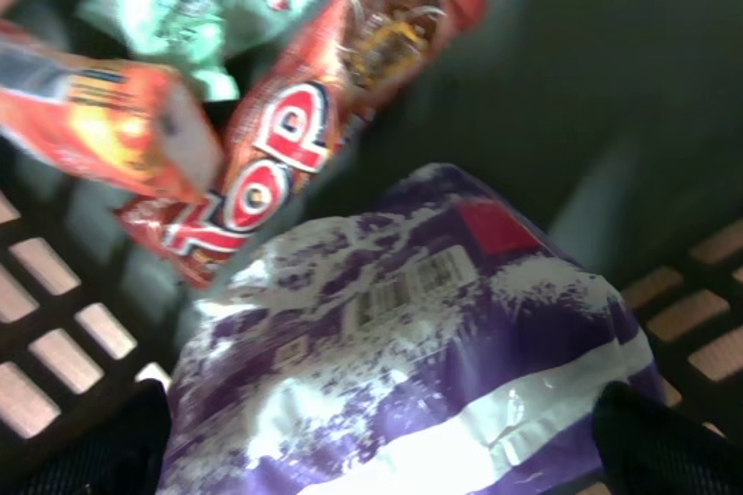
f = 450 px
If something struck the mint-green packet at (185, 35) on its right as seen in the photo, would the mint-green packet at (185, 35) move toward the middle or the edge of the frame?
the edge
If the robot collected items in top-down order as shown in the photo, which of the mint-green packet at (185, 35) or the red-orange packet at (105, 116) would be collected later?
the red-orange packet
